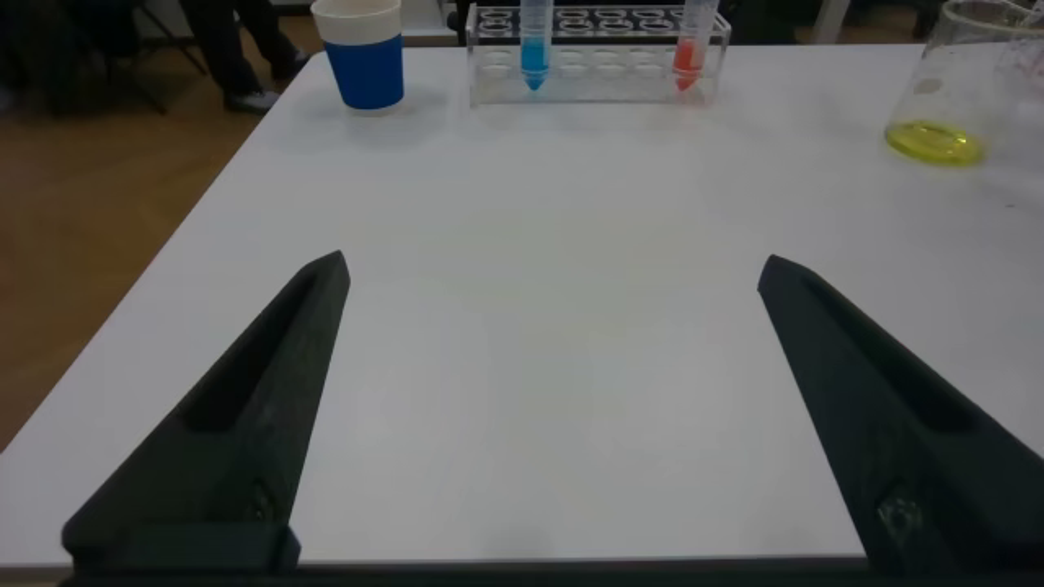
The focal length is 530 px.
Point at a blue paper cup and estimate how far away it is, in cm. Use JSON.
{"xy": [356, 23], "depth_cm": 43.3}
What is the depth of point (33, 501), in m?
0.231
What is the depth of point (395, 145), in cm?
45.7
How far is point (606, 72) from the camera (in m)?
0.547
